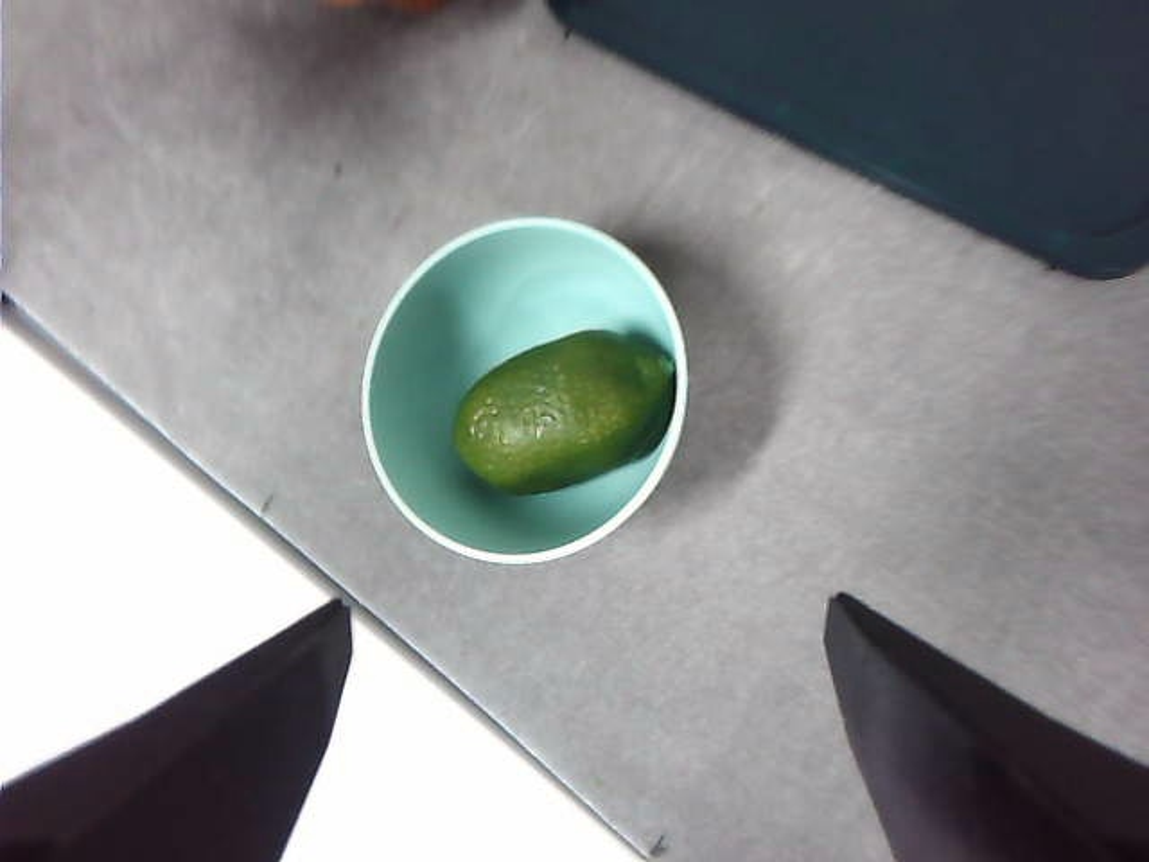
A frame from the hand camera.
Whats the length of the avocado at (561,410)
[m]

approximately 0.083 m

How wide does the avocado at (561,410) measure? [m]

approximately 0.049 m

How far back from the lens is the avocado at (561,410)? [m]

approximately 0.269 m

